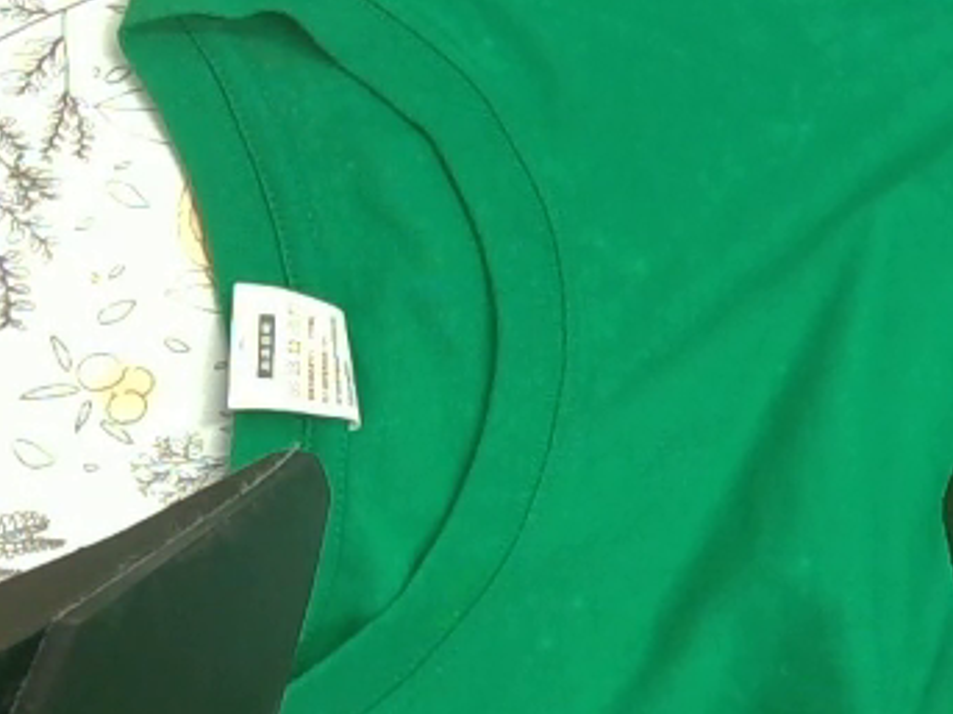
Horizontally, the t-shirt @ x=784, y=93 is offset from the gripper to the right.
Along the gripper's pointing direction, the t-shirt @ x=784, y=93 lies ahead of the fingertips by 0.19 m.
